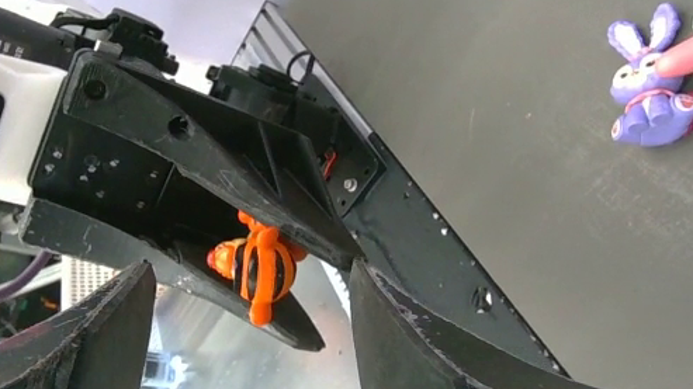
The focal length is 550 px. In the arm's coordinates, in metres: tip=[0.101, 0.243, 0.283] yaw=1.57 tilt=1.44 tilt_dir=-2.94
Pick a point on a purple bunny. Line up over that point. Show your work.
Purple bunny: at (648, 80)
Where the gripper would land: (678, 367)
Offset right in the picture ≈ 0.043 m (as if seen from straight overhead; perspective puts the point's pixel left of the landing spot)
Offset up in the picture ≈ 0.150 m
Picture right, in the arm's axes = (cos(yaw), sin(yaw)) = (cos(1.57), sin(1.57)) = (0.001, 1.000)
Picture up, in the arm's axes = (-sin(yaw), cos(yaw)) = (-1.000, 0.001)
Move = offset right · picture right + offset up · picture up = 0.043 · (0.001, 1.000) + 0.150 · (-1.000, 0.001) = (-0.150, 0.043) m
Goal = tip + move = (0.101, 0.243) + (-0.150, 0.043) = (-0.049, 0.286) m
Length of the move = √((-0.150)² + 0.043²) = 0.156 m
Lined up to begin with (within 0.02 m)? 0.156 ≥ 0.02, so no
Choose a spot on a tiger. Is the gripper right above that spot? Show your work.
Tiger: at (260, 264)
Where the gripper would land: (678, 367)
Offset right in the picture ≈ -0.024 m
Offset up in the picture ≈ 0.013 m
Picture right, in the arm's axes = (cos(yaw), sin(yaw)) = (cos(1.57), sin(1.57)) = (0.001, 1.000)
Picture up, in the arm's axes = (-sin(yaw), cos(yaw)) = (-1.000, 0.001)
Move = offset right · picture right + offset up · picture up = -0.024 · (0.001, 1.000) + 0.013 · (-1.000, 0.001) = (-0.013, -0.024) m
Goal = tip + move = (0.101, 0.243) + (-0.013, -0.024) = (0.088, 0.219) m
Length of the move = √((-0.013)² + (-0.024)²) = 0.027 m
Lined up (within 0.02 m)? 0.027 ≥ 0.02, so no
